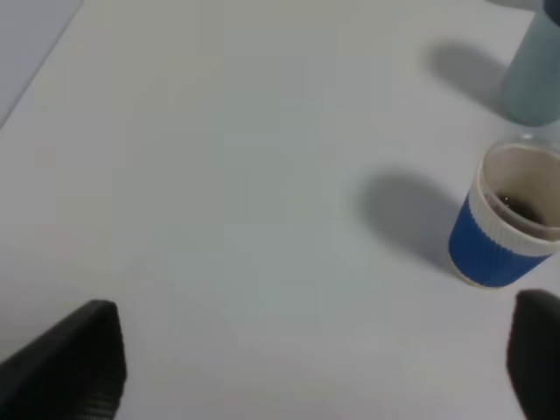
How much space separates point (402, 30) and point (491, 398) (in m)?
0.421

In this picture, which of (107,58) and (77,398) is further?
(107,58)

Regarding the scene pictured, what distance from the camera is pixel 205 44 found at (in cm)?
60.9

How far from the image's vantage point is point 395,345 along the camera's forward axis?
406 millimetres

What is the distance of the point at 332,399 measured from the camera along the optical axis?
382 mm

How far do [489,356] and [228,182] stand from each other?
0.261 m

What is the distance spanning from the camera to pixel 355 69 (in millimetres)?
586

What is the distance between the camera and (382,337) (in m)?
0.409

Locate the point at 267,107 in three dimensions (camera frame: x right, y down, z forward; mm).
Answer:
(-12, -103, 551)

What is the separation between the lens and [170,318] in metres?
0.417

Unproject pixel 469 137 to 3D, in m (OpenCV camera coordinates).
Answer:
(0.188, -0.068, 0.529)

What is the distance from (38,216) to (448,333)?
14.07 inches

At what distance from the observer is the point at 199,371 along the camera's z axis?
39.3 centimetres

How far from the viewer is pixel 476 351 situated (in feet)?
1.325

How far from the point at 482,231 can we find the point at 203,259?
0.723 feet

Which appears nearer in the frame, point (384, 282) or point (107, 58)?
point (384, 282)

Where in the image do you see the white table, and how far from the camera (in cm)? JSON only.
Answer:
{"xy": [218, 176], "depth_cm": 49.9}

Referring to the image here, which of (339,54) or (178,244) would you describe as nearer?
(178,244)
